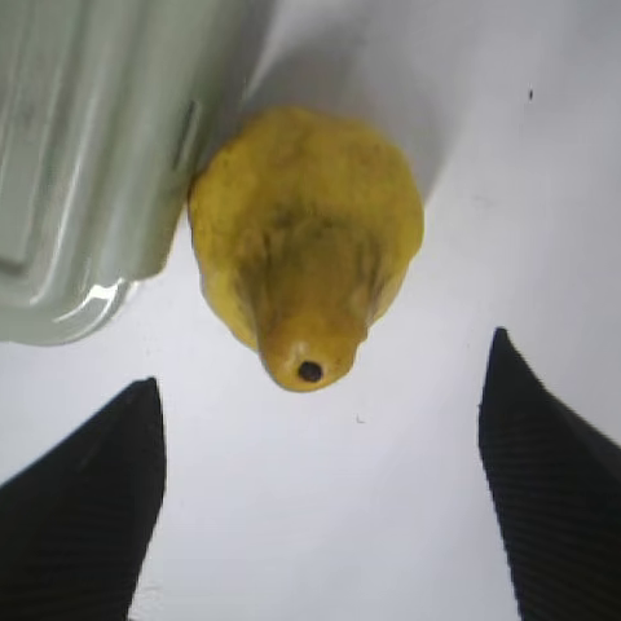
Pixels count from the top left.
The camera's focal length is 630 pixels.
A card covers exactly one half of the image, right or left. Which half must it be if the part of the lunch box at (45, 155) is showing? right
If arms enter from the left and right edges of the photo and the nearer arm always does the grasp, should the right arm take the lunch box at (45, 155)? no
